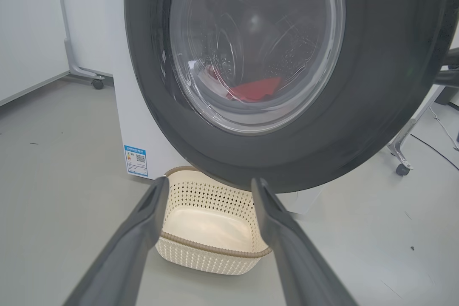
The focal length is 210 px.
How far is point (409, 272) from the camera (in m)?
0.590
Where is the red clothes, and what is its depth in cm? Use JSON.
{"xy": [254, 89], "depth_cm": 49.5}
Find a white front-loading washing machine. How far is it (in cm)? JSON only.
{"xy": [133, 119], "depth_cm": 54.2}
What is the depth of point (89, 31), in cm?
101.6
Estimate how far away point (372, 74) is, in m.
0.329
